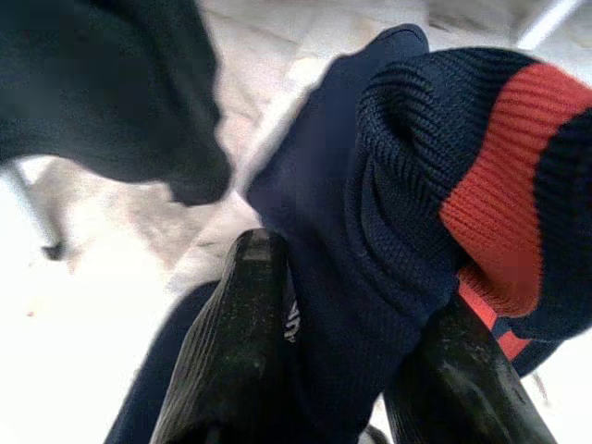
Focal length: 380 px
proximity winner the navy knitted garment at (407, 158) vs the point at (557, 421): the navy knitted garment at (407, 158)
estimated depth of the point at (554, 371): 62.7 cm
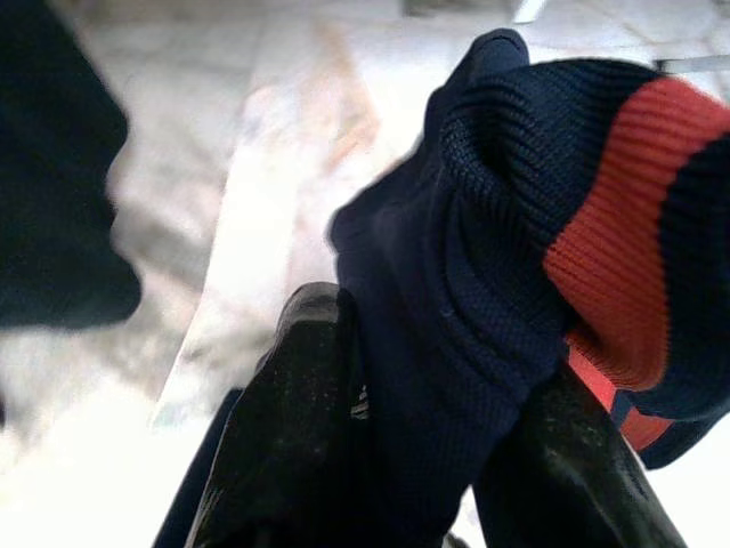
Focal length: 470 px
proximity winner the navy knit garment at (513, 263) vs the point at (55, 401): the navy knit garment at (513, 263)
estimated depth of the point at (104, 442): 60.6 cm
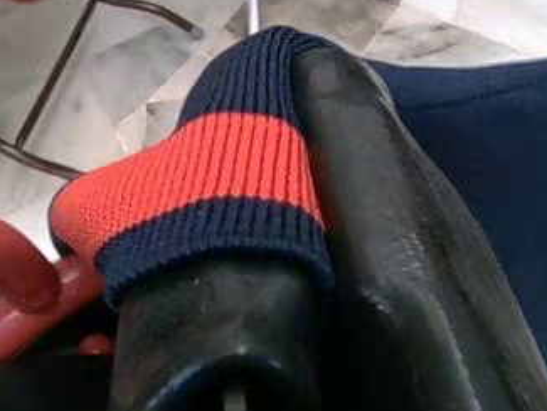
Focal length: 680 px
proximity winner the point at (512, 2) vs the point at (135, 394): the point at (135, 394)
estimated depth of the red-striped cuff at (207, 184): 6.8 cm
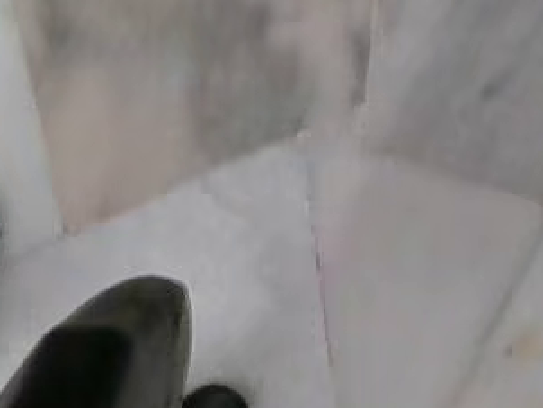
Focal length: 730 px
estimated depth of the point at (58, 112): 66.1 cm
